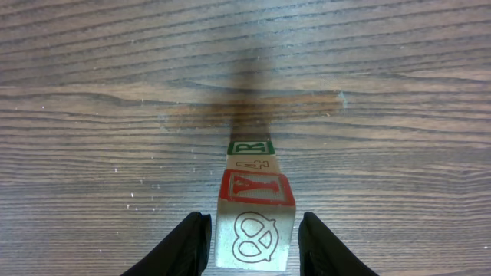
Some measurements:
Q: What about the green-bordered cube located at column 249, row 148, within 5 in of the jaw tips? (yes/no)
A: yes
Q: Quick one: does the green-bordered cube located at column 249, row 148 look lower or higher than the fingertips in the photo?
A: higher
